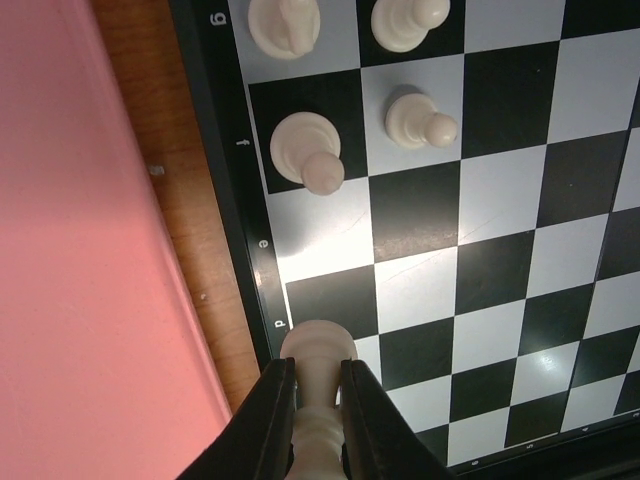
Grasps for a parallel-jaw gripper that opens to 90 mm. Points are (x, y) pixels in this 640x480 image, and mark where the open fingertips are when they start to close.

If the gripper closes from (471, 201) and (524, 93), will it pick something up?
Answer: No

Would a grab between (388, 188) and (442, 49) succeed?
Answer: Yes

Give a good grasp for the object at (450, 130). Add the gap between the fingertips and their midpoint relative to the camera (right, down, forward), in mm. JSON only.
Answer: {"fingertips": [[390, 180], [435, 58]], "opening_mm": 35, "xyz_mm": [27, -34, 112]}

